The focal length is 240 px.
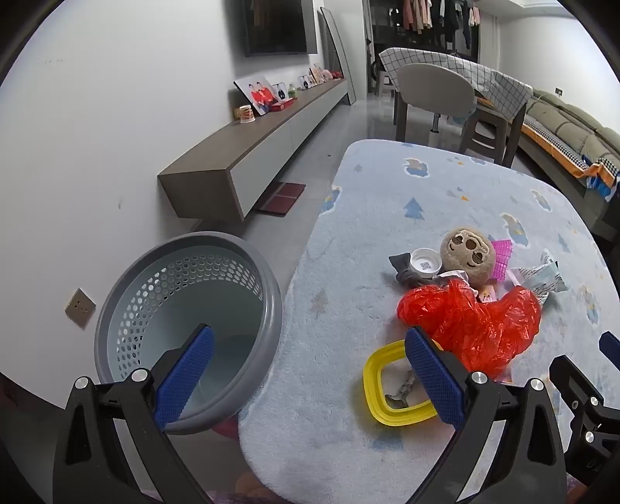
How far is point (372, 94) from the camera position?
316.6 cm

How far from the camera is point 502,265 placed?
217mm

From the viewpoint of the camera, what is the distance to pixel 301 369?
20.2cm

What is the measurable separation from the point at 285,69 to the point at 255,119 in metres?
0.900

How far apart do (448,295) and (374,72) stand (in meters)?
4.418

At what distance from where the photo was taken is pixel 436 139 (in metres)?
1.015

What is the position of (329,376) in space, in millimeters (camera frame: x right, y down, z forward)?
(17, 105, 195)

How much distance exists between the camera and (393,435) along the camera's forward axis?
151mm

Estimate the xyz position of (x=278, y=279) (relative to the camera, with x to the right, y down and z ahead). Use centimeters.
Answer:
(-11.2, 7.2, 83.3)

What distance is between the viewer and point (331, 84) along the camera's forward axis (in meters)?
1.809

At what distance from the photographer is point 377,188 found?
38.6 cm

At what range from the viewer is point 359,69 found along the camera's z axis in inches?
98.99

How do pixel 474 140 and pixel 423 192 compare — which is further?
pixel 474 140

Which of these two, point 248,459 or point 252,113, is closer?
point 248,459

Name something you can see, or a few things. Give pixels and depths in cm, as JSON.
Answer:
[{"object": "grey basket", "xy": [116, 295], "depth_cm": 25.8}]

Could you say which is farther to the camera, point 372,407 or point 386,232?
point 386,232

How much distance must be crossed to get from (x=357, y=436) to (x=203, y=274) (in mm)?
316
